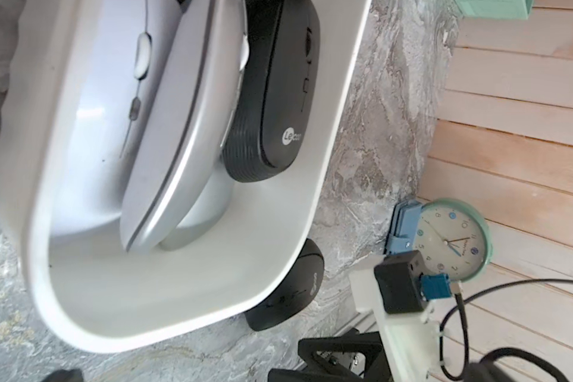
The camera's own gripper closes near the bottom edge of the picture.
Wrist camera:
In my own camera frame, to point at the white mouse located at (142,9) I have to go up.
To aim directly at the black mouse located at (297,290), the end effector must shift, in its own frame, down.
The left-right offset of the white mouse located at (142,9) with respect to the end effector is 4.5 cm to the left.
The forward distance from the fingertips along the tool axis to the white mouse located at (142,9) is 8.3 cm.
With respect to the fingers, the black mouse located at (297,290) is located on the right.
